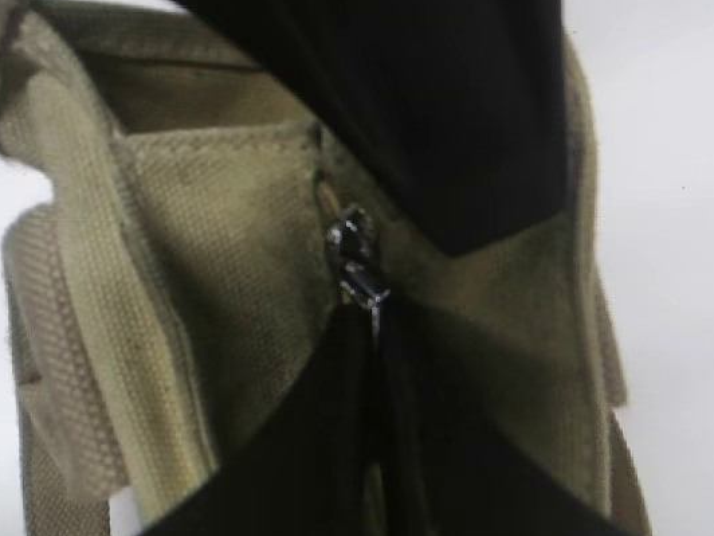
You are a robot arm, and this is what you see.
3D dist point (x=149, y=362) to point (x=258, y=458) ... 1.6 in
distance between point (x=667, y=112) and point (x=687, y=262) ... 2.8 in
point (x=242, y=87) distance from point (x=184, y=504) ... 3.3 in
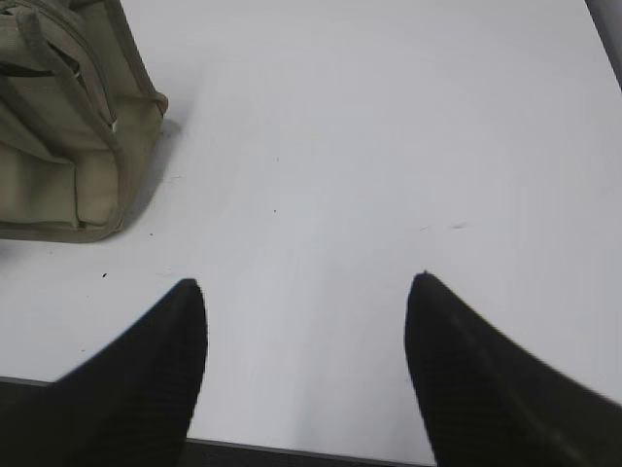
3D dist the bag at (x=68, y=136) to point (x=211, y=354) ... 7.0 in
distance between point (x=261, y=106) and point (x=206, y=296) ... 7.7 in
point (x=9, y=32) distance from point (x=389, y=161) ... 11.3 in
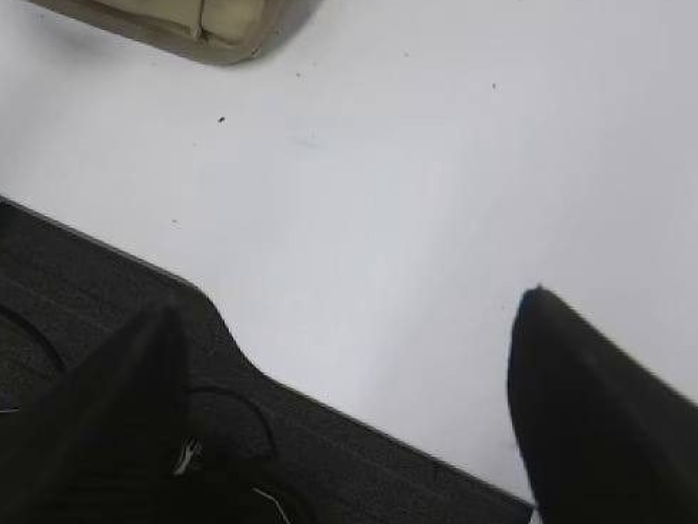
3D dist point (x=607, y=221) to point (x=76, y=302) ... 39.0 in
distance between point (x=146, y=341) and point (x=690, y=394) ... 10.5 in
point (x=93, y=433) distance from point (x=249, y=116) ... 11.1 in
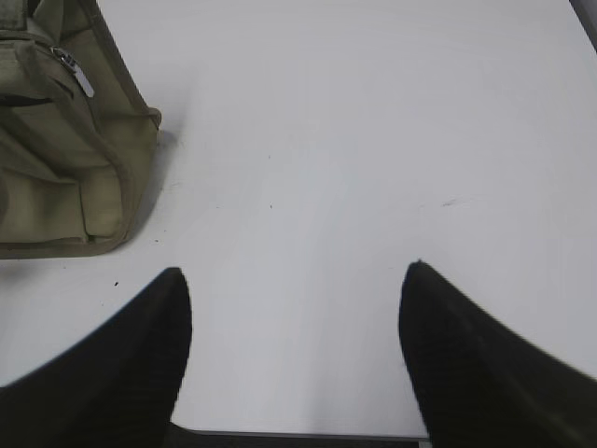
3D dist point (x=514, y=132) to the bag at (x=57, y=159) ... 14.9 in
distance between point (x=423, y=174) and point (x=34, y=307) ... 13.2 in
point (x=432, y=416) distance from point (x=456, y=371) ... 0.8 in
